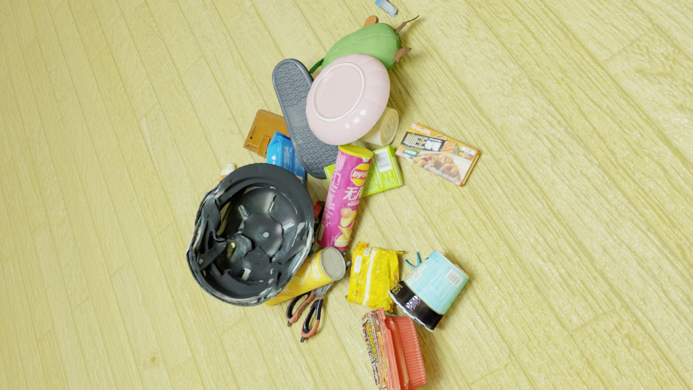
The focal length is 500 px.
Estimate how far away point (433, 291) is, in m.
0.854
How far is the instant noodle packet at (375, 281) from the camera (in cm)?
99.6
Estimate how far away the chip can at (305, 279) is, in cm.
104.2
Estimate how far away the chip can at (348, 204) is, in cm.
101.0
